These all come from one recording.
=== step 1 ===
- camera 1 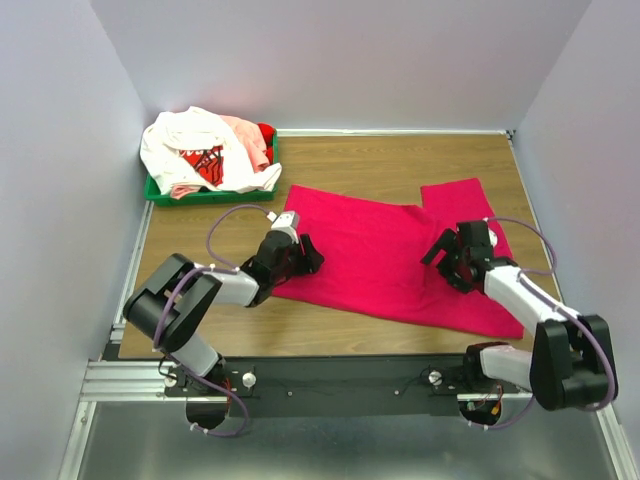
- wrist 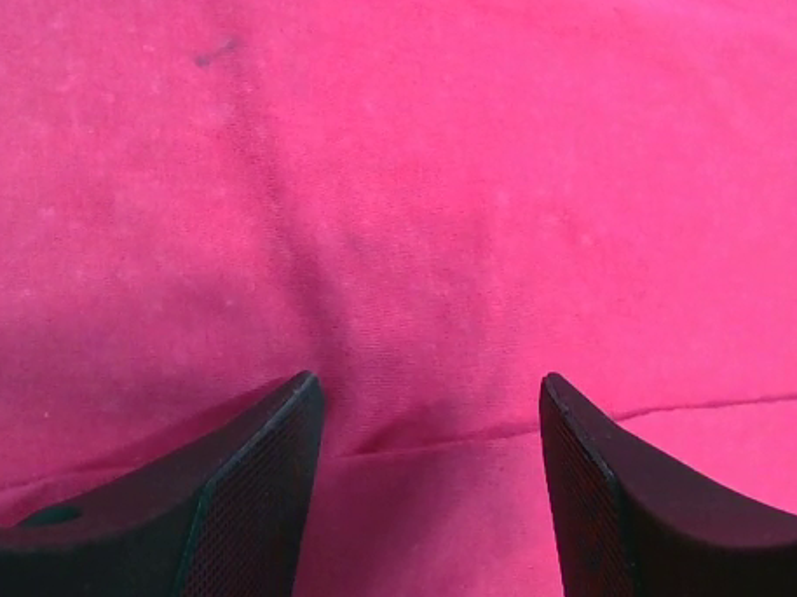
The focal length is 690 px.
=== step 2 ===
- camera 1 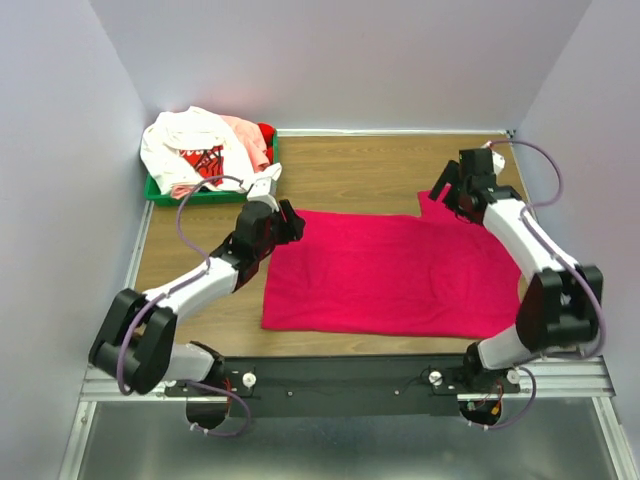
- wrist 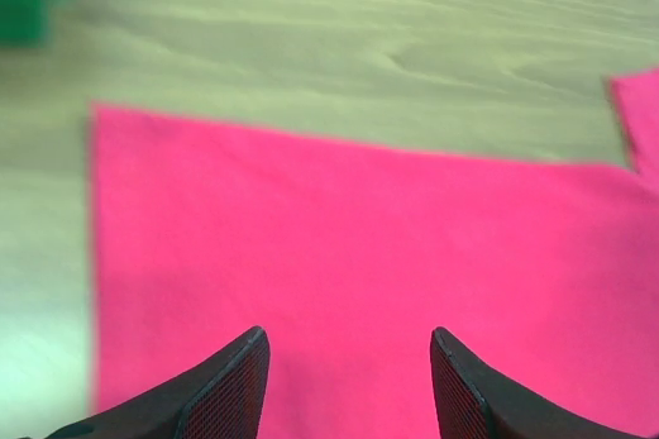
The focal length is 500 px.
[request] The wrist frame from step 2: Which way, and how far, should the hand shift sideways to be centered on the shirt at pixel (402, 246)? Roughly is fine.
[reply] 3 centimetres right
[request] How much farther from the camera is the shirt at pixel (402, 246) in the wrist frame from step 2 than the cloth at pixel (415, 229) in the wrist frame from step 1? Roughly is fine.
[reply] 14 centimetres
